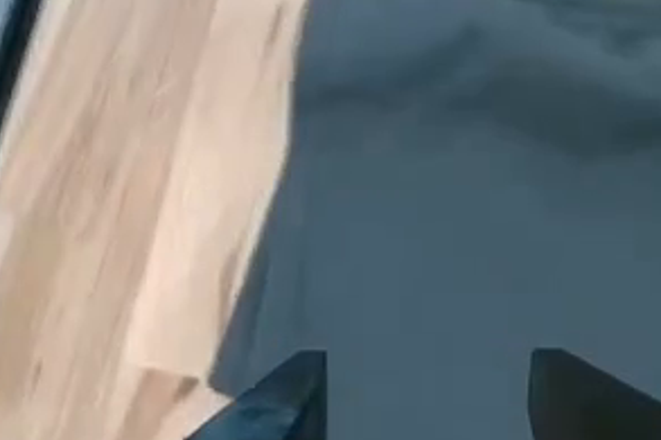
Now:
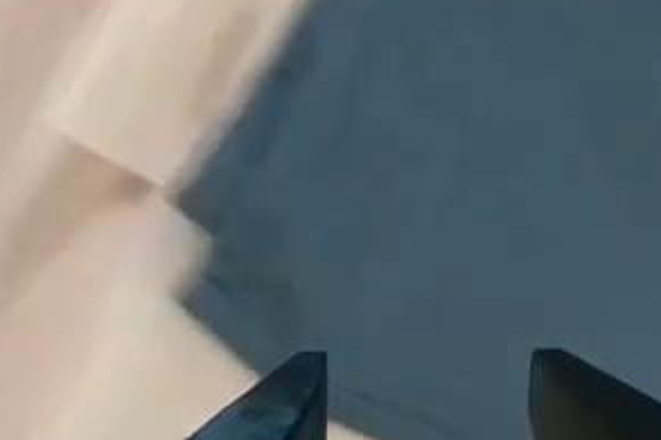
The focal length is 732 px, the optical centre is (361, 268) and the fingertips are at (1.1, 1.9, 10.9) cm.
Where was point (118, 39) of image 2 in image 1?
[160, 294]
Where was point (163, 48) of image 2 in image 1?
[188, 290]
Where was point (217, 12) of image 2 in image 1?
[216, 257]
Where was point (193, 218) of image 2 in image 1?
[229, 394]
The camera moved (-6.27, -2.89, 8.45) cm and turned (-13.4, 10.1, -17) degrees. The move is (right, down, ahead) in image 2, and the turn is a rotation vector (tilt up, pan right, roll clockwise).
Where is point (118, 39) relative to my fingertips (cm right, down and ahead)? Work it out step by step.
Match in image 1: (160, 294)
Lens distortion: small
With the camera's turn undone = (160, 294) rotated by (13.4, -10.1, 17) degrees = (34, 32)
Disparity in x = 34 - 118 = -84 px
Pixels from centre = 34 - 361 = -327 px
Depth = (focal length × move right - pixels from centre × move ahead) / disparity = (732 × (-6.27) - (-327) × 8.45) / (-84) = (-4589.64 - (-2763.15)) / (-84) = -1826.49 / (-84) = 21.7 cm
Right of the camera = (x - centre x) × depth / focal length = (118 - 361) × 21.7 / 732 = -7.2 cm
Down from the camera = (y - centre y) × depth / focal length = (39 - 268) × 21.7 / 732 = -6.8 cm
From the fingertips = (right, down, depth) - fingertips = (-7.2, -6.8, 21.7) - (1.1, 1.9, 10.9) = (-8.3, -8.7, 10.8) cm
Between the fingers? no
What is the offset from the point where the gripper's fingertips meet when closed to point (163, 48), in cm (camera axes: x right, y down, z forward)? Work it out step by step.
Match in image 1: (188, 290)
Lens distortion: small
With the camera's turn undone = (188, 290) rotated by (13.4, -10.1, 17) degrees = (66, 37)
Disparity in x = 66 - 163 = -97 px
Pixels from centre = 66 - 361 = -295 px
Depth = (focal length × move right - pixels from centre × move ahead) / disparity = (732 × (-6.27) - (-295) × 8.45) / (-97) = (-4589.64 - (-2492.75)) / (-97) = -2096.89 / (-97) = 21.6 cm
Right of the camera = (x - centre x) × depth / focal length = (163 - 361) × 21.6 / 732 = -5.8 cm
Down from the camera = (y - centre y) × depth / focal length = (48 - 268) × 21.6 / 732 = -6.5 cm
From the fingertips = (right, down, depth) - fingertips = (-5.8, -6.5, 21.6) - (1.1, 1.9, 10.9) = (-6.9, -8.4, 10.7) cm
Between the fingers? no
